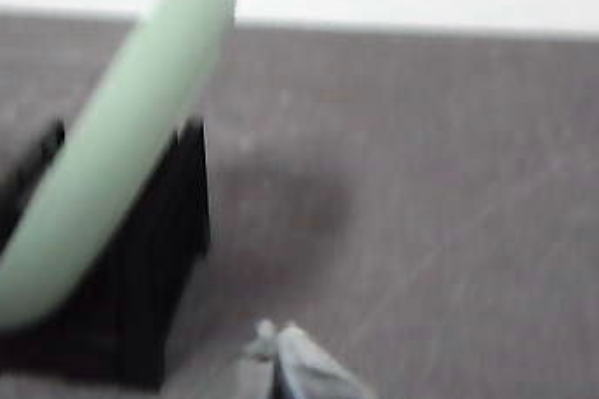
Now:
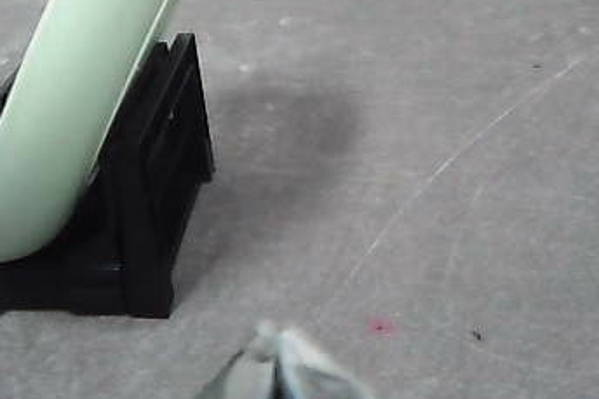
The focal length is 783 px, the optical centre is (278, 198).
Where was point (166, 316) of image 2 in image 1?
[156, 389]
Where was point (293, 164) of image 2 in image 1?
[286, 245]
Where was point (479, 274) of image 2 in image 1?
[456, 370]
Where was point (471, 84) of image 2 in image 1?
[458, 178]
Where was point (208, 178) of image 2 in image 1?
[203, 253]
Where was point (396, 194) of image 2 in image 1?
[382, 283]
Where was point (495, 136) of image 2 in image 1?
[478, 233]
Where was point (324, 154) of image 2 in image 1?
[316, 237]
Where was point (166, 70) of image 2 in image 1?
[176, 155]
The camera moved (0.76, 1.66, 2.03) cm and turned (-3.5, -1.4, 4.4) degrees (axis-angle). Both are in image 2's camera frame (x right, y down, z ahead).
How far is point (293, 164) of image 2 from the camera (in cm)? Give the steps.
Match in image 1: (286, 245)
Lens distortion: small
Corrected for the turn = (286, 245) rotated by (3.5, 1.4, -4.4) degrees = (307, 196)
Disparity in y = 196 - 164 = 32 px
Pixels from centre = 196 - 198 = -2 px
Depth = (focal length · move down - pixels from centre · move ahead) / disparity = (783 · 1.66 - (-2) · 2.03) / 32 = (1299.78 - (-4.06)) / 32 = 1303.84 / 32 = 40.7 cm
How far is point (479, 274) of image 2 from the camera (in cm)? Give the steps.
Match in image 1: (456, 370)
Lens distortion: small
Corrected for the turn = (456, 370) rotated by (3.5, 1.4, -4.4) degrees = (485, 307)
Disparity in y = 307 - 274 = 33 px
Pixels from centre = 307 - 198 = 109 px
Depth = (focal length · move down - pixels from centre · move ahead) / disparity = (783 · 1.66 - 109 · 2.03) / 33 = (1299.78 - 221.27) / 33 = 1078.51 / 33 = 32.7 cm
